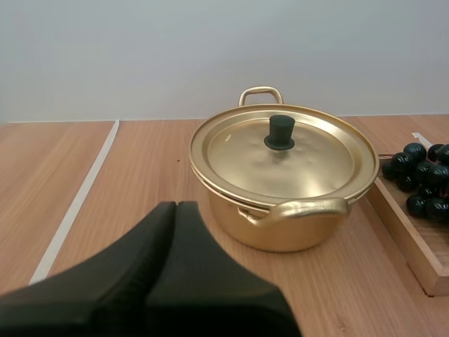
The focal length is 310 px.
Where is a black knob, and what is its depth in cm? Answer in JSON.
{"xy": [280, 131], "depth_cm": 27.0}
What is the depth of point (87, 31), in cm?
42.5
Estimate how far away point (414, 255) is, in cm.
25.2
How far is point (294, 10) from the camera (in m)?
0.414
